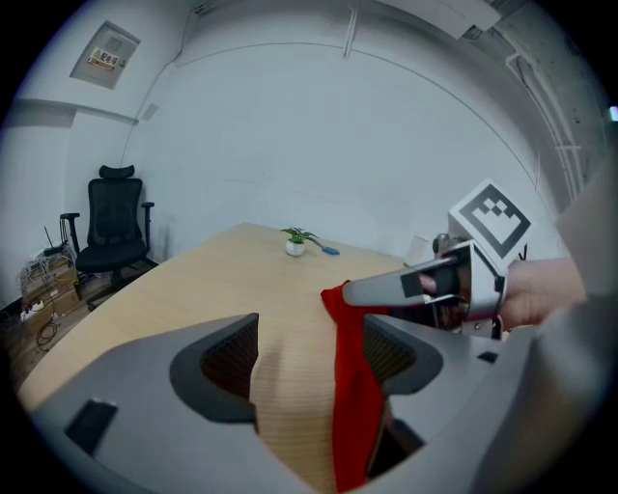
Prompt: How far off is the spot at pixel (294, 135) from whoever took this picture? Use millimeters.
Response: ~732 millimeters

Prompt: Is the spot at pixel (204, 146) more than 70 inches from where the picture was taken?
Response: no

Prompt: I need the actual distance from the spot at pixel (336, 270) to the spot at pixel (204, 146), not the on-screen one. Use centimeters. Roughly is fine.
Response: ~117 centimeters

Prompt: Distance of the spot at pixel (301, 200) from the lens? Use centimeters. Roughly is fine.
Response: ~83 centimeters

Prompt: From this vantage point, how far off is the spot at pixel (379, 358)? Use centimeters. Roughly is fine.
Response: ~6 centimeters

